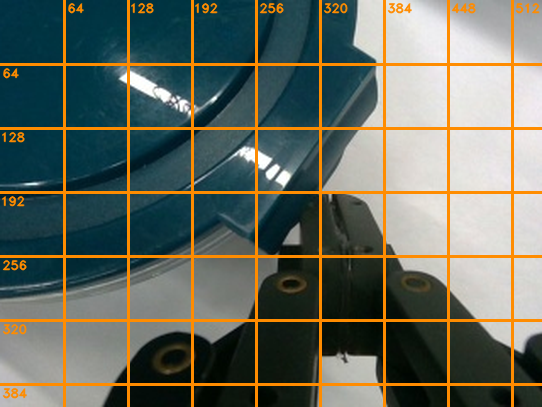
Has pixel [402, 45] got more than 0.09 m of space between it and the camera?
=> Yes.
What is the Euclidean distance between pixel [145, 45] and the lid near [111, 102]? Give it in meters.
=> ~0.016 m.
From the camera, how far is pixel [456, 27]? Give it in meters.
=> ~0.167 m.
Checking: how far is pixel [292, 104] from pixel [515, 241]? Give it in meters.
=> ~0.117 m.
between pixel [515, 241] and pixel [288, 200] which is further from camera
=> Pixel [515, 241].
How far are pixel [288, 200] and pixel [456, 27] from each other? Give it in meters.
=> ~0.146 m.
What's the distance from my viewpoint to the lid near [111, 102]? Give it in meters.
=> ~0.084 m.
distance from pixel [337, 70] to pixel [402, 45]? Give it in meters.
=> ~0.103 m.
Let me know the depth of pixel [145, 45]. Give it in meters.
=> ~0.087 m.
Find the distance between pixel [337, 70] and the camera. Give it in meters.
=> ~0.083 m.
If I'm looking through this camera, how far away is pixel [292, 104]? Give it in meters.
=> ~0.082 m.
